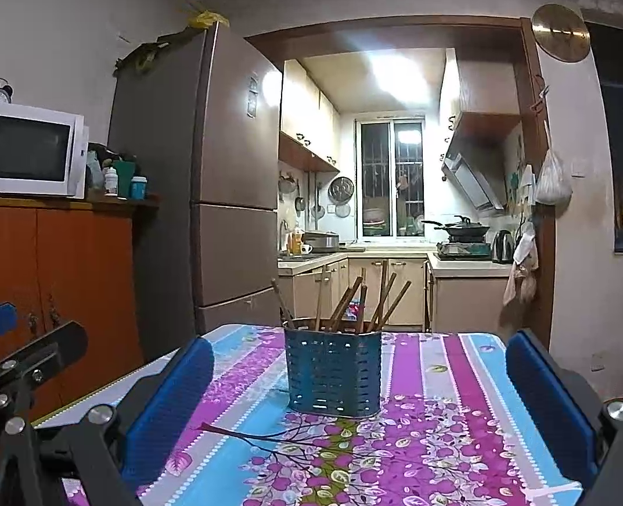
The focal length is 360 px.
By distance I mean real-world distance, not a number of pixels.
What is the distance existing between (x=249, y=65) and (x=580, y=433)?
5.119ft

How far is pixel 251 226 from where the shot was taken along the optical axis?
4.723 feet

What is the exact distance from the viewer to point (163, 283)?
4.046ft

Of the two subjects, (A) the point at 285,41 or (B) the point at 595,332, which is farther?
(A) the point at 285,41

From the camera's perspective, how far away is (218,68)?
1158mm

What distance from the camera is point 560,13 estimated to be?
121.5cm

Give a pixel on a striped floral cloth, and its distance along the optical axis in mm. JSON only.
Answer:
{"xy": [416, 482], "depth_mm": 334}

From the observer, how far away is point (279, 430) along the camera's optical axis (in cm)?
47.6

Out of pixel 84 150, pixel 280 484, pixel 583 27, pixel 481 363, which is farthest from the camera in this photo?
pixel 583 27

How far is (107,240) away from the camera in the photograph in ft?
3.44

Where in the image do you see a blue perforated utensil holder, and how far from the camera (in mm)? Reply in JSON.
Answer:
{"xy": [332, 373], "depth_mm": 505}

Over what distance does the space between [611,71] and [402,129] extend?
103.53 inches

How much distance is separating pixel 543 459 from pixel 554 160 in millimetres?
1472

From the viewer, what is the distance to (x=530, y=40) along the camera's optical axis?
1.33m

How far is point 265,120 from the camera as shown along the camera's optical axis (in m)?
1.51

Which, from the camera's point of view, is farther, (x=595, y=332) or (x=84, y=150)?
(x=595, y=332)

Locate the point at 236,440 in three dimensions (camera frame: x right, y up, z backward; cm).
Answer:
(-11.2, -26.0, -44.3)

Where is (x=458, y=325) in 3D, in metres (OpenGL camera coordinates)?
(0.798, -0.407, -1.809)

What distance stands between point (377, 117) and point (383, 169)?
0.61 metres
